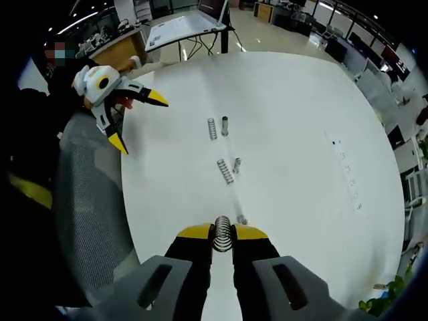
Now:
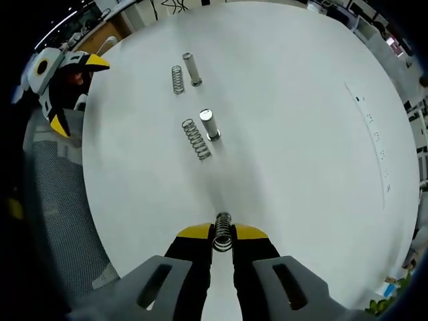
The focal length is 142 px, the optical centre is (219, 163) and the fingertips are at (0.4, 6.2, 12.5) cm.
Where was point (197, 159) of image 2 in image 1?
[225, 184]
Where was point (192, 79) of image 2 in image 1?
[222, 130]
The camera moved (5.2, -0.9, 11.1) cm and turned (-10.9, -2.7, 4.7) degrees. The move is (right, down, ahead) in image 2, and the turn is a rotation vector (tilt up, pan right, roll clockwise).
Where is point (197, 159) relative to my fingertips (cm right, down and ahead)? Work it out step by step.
Same point in image 1: (225, 184)
Lens distortion: small
Corrected for the turn = (225, 184) rotated by (10.9, 2.7, -4.7) degrees = (232, 156)
Parallax in x = 232 - 197 = 35 px
Pixels from centre = 232 - 219 = 13 px
Depth = (focal length * move right - pixels from centre * move ahead) / parallax = (142 * 5.2 - 13 * 11.1) / 35 = (738.4 - 144.3) / 35 = 594.1 / 35 = 17.0 cm
Right of the camera = (x - centre x) * depth / focal length = (197 - 219) * 17.0 / 142 = -2.6 cm
Down from the camera = (y - centre y) * depth / focal length = (159 - 163) * 17.0 / 142 = -0.5 cm
Offset = (right, down, depth) - fingertips = (-2.6, -0.5, 17.0) - (0.4, 6.2, 12.5) = (-3.0, -6.7, 4.5) cm
Between the fingers? no
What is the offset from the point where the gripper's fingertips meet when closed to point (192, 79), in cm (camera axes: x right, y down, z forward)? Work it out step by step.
Same point in image 1: (222, 130)
Lens distortion: too large to triangulate
Depth by eye: about 17.1 cm
Right of the camera: about -3.8 cm
Down from the camera: about -11.8 cm
Offset = (right, down, depth) - fingertips = (-3.8, -11.8, 17.1) - (0.4, 6.2, 12.5) = (-4.2, -18.0, 4.6) cm
Between the fingers? no
